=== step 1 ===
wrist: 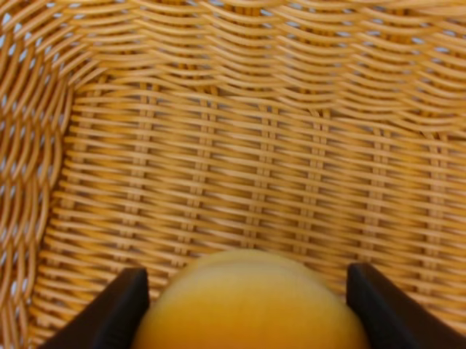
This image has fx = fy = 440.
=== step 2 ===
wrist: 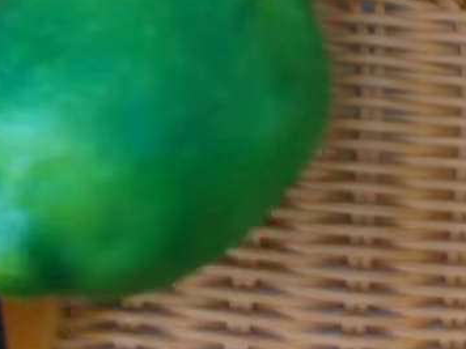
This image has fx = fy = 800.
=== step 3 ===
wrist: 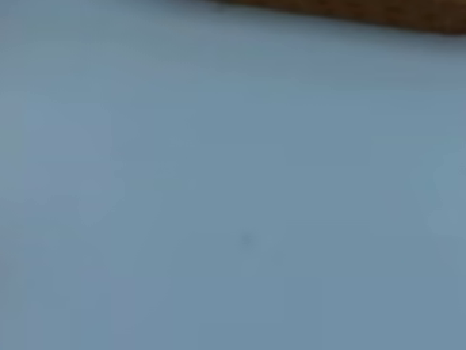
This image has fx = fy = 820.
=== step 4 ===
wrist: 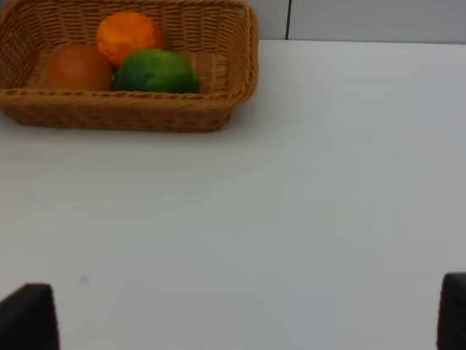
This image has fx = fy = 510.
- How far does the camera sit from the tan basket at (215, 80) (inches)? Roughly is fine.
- 24 inches
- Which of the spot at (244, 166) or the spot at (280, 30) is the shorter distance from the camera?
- the spot at (244, 166)
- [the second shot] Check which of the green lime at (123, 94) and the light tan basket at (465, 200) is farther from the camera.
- the light tan basket
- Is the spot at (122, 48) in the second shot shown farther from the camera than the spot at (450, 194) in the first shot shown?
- no
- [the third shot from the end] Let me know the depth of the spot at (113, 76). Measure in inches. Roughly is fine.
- 5 inches
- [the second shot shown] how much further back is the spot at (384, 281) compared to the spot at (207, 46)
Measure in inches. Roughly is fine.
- 3 inches
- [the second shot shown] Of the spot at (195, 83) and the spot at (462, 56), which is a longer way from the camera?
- the spot at (462, 56)
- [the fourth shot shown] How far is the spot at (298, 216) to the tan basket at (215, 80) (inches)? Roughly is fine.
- 8 inches
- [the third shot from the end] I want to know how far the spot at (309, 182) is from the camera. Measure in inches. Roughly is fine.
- 8 inches
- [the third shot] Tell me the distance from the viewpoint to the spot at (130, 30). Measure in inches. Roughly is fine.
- 22 inches
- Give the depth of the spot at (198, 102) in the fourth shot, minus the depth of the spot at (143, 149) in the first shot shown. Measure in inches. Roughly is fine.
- 12 inches
